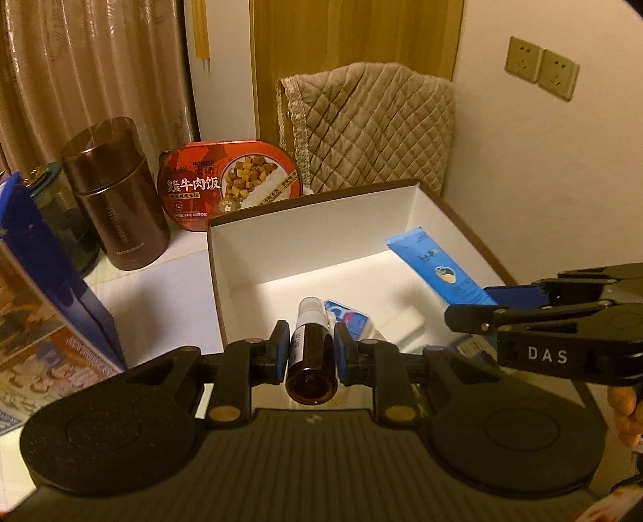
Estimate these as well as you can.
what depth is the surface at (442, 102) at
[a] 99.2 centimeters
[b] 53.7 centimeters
b
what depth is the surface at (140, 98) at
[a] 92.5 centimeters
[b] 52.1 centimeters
a
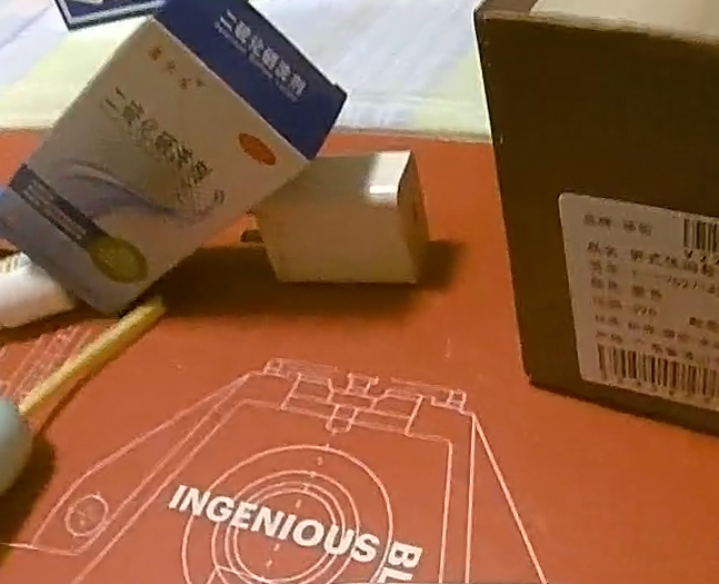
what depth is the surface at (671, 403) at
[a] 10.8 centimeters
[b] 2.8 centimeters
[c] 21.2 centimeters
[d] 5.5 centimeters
c
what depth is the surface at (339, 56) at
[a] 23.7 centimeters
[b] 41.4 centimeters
b
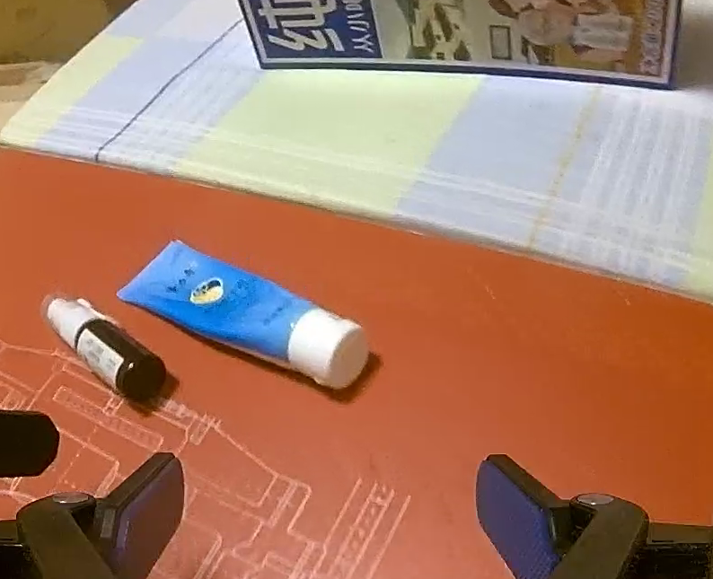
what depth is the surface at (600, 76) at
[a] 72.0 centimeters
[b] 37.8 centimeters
b
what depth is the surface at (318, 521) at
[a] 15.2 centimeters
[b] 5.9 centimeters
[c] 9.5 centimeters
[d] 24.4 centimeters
d
